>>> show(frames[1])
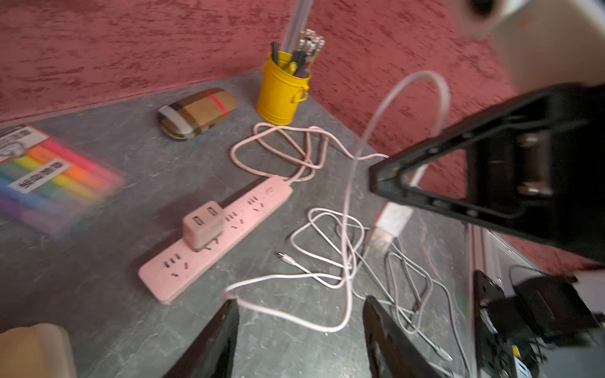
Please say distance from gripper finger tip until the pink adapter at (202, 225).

170mm

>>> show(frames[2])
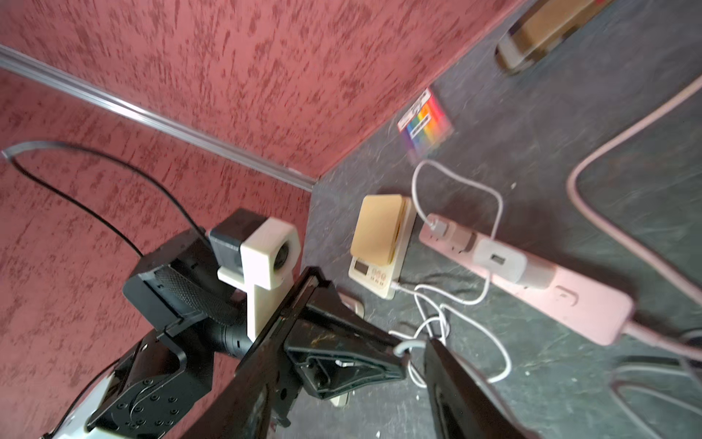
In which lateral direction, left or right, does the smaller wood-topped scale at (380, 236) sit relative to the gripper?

Right

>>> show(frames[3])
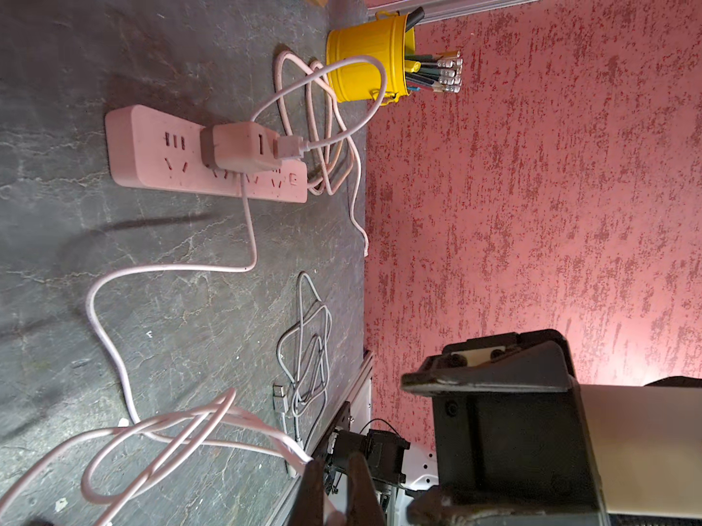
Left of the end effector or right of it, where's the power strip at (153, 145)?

Left

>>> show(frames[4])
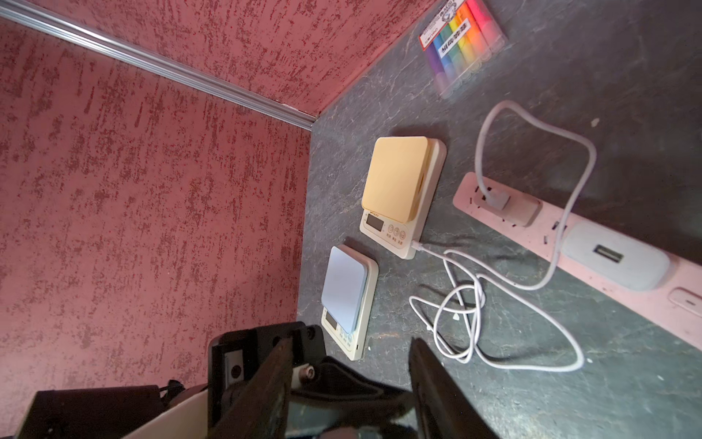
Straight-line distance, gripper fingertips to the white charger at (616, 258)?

176mm

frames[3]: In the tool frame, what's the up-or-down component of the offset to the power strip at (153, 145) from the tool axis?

Up: 71mm

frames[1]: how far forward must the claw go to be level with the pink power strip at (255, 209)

209mm

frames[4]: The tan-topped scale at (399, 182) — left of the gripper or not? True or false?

False

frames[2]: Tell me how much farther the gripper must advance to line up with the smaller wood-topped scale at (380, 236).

340mm

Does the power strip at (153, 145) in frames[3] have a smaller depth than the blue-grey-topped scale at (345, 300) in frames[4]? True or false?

True

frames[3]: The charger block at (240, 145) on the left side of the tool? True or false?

True

